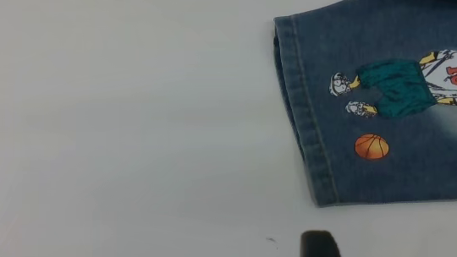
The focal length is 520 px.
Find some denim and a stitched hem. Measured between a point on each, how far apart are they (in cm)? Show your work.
Denim: pixel (440, 16), depth ≈ 45.9 cm
Stitched hem: pixel (288, 59), depth ≈ 44.1 cm
Offset across the image ≈ 14.1 cm
Depth offset = 45.9 - 44.1 = 1.8 cm
Total distance = sqrt(offset across the image^2 + depth offset^2) = sqrt(14.1^2 + 1.8^2) = 14.2 cm
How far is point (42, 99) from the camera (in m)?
0.45
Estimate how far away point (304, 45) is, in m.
0.45
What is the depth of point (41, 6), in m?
0.50
